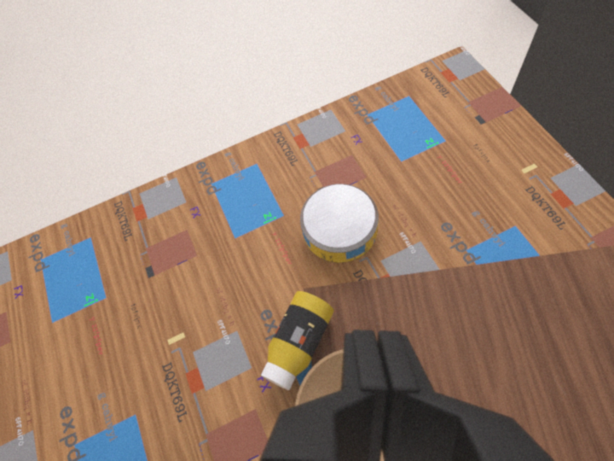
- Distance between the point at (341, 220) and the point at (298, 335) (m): 0.131 m
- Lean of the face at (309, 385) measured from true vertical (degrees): 38 deg
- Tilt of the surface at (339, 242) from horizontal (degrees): 0 deg
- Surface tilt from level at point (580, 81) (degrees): 90 deg
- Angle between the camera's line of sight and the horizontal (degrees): 62 deg
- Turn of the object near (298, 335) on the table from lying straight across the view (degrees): 64 deg
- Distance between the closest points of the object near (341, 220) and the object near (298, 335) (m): 0.052 m
